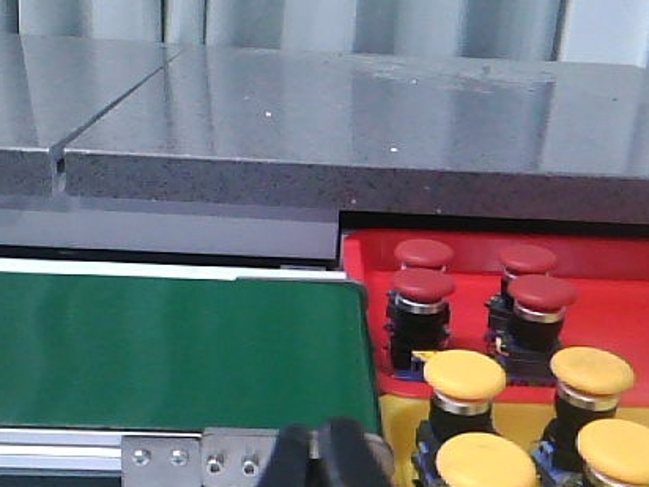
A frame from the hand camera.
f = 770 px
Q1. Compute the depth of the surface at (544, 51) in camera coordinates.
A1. ~119.0 cm

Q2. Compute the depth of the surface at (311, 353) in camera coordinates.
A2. ~38.6 cm

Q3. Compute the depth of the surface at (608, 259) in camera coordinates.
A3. ~64.6 cm

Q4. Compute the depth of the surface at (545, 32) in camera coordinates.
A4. ~118.1 cm

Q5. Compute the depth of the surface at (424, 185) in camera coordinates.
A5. ~61.3 cm

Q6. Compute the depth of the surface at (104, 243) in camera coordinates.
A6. ~64.3 cm

